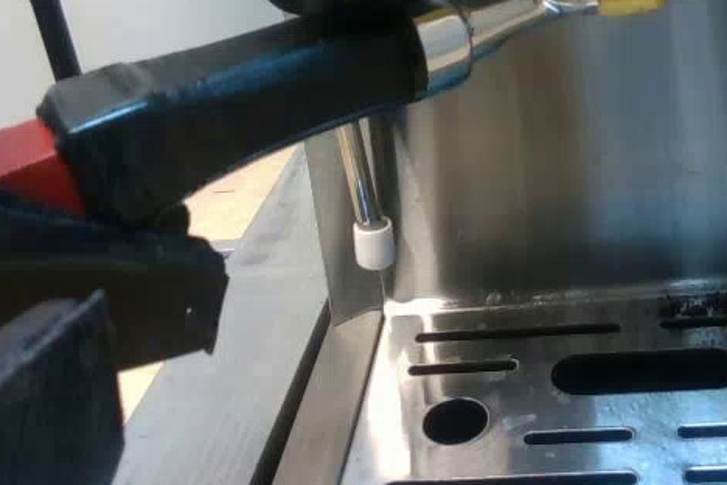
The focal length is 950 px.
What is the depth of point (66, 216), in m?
0.176
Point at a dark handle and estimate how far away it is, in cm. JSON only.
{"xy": [149, 129], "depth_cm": 17.9}
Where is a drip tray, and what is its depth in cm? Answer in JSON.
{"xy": [701, 386], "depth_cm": 27.8}
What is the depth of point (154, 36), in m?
1.055
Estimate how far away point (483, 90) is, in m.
0.298
